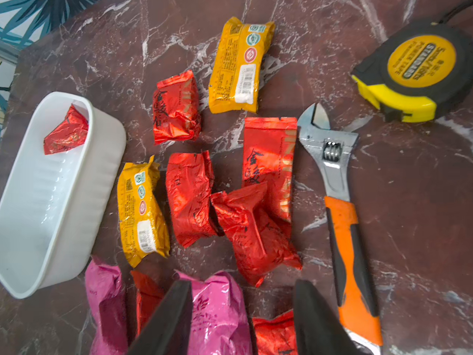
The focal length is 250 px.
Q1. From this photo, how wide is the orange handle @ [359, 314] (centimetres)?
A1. About 2.5 cm, judging by the image.

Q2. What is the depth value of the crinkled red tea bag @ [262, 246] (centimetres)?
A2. 20.0 cm or so.

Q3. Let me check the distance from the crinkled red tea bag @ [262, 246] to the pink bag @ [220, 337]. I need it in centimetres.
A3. I'd say 7.7 cm.

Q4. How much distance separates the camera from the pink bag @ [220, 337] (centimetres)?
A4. Maybe 20.2 cm.

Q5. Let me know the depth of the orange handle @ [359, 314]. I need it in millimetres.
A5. Somewhere near 187 mm.

